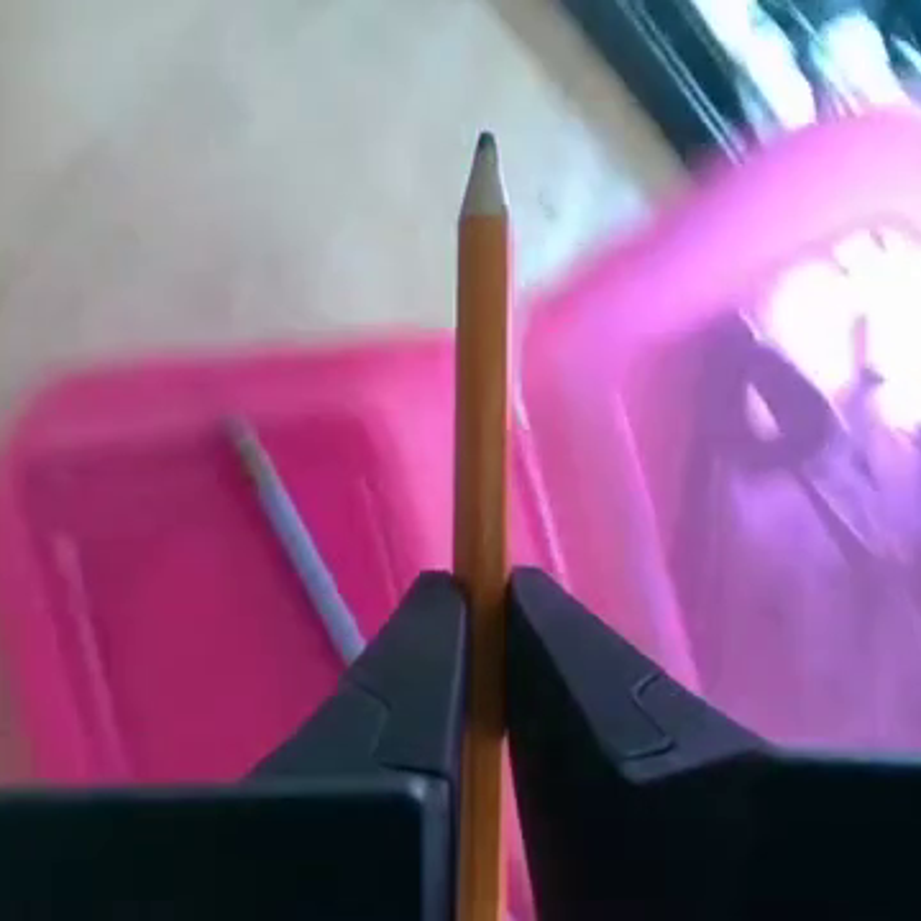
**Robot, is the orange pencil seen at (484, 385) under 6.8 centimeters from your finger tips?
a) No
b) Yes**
b

